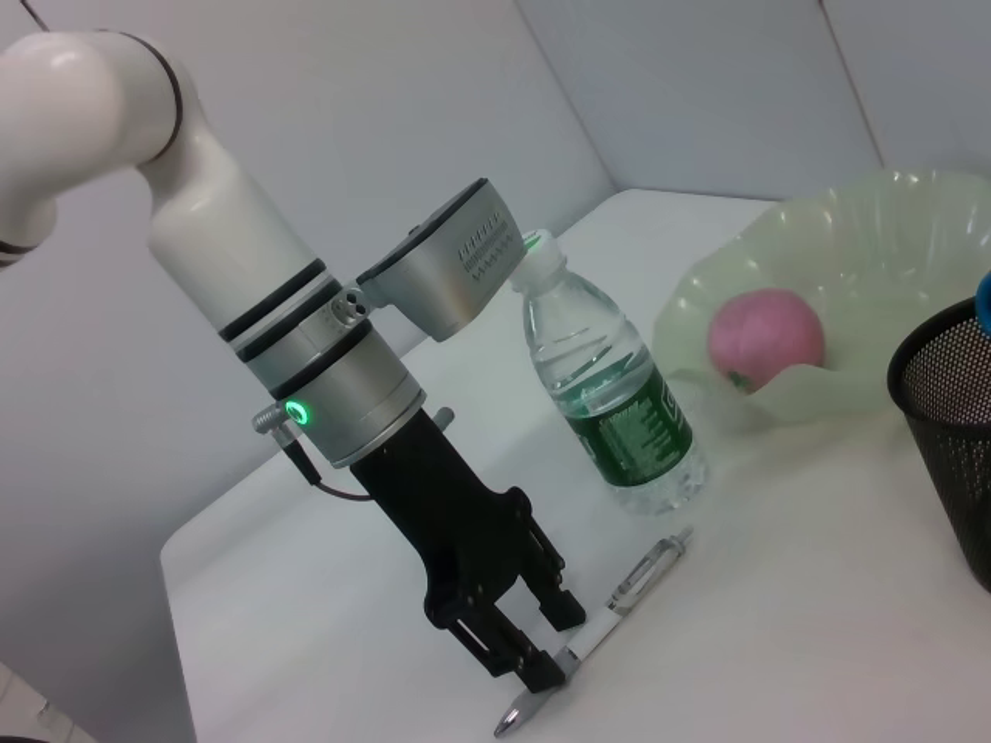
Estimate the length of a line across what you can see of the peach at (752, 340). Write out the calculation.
Actual span ≈ 6.6 cm
Edges: (709, 357), (816, 317)
Span in the image = √((816 - 709)² + (357 - 317)²) = 114 px
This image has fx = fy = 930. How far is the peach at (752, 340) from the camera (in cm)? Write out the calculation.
Distance = focal length · actual span / span in the image = 930 · 6.6 / 114 = 53.8 cm
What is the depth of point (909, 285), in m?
0.595
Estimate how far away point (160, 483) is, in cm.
90.6
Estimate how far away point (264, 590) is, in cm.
72.3
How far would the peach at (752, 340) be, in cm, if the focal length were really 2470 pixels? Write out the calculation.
Distance = focal length · actual span / span in the image = 2470 · 6.6 / 114 = 143.0 cm
